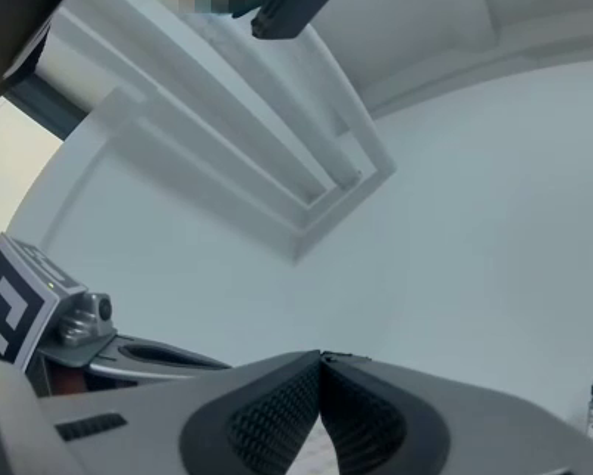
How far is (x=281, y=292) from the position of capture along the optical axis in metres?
1.05

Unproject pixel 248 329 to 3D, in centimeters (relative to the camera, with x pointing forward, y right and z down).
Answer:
(88.3, -20.5, 38.3)

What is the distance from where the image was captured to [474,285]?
1.774 ft

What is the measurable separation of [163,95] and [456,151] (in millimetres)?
1239

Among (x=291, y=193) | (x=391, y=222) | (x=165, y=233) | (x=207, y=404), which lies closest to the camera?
(x=207, y=404)

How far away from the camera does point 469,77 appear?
1.06m

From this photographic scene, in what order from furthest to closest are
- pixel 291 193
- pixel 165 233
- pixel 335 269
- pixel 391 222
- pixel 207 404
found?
pixel 291 193 > pixel 335 269 > pixel 391 222 > pixel 165 233 > pixel 207 404

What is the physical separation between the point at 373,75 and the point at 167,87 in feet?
5.88

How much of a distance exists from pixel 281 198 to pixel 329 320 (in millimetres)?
672

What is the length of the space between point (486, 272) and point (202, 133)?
3.898ft

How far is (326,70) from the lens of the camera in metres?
0.65

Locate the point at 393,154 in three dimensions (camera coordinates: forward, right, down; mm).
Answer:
(1036, 489, -433)

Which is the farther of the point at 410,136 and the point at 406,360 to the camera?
the point at 410,136

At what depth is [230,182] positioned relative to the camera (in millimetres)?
968

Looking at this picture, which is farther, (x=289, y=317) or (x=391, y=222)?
(x=289, y=317)

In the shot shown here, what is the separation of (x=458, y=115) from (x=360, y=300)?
39.75 inches

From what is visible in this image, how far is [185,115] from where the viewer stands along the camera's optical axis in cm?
83.8

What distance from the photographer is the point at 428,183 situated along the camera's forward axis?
2.680 feet

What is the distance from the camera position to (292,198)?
1.25m

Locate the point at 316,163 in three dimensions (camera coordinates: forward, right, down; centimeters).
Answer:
(114.4, 10.2, -39.7)

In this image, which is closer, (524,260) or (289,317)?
(524,260)

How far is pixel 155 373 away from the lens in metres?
0.11

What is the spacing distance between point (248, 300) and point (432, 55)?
233.3cm
